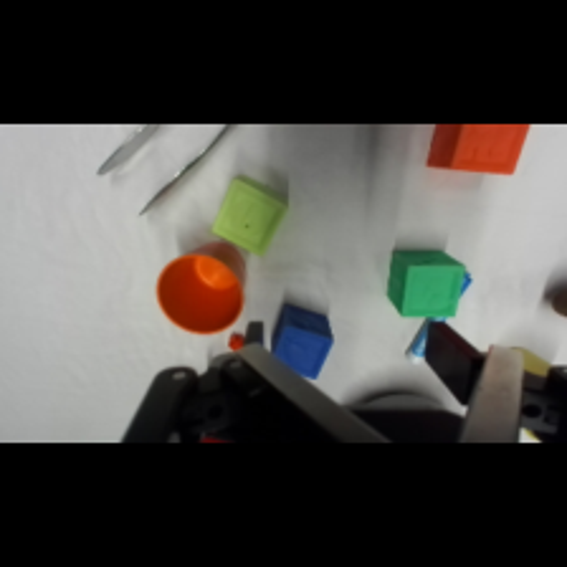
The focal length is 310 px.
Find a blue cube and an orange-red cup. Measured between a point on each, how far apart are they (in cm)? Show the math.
Blue cube: at (302, 340), depth ≈ 32.6 cm
Orange-red cup: at (201, 292), depth ≈ 33.4 cm
Offset across the image ≈ 12.1 cm
Depth offset = 33.4 - 32.6 = 0.8 cm
Total distance = √(offset across the image² + depth offset²) = √(12.1² + 0.8²) = 12.1 cm
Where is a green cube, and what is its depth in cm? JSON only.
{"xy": [421, 284], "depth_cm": 29.8}
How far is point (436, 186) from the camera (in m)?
0.312
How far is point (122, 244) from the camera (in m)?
0.338
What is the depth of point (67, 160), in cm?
30.7
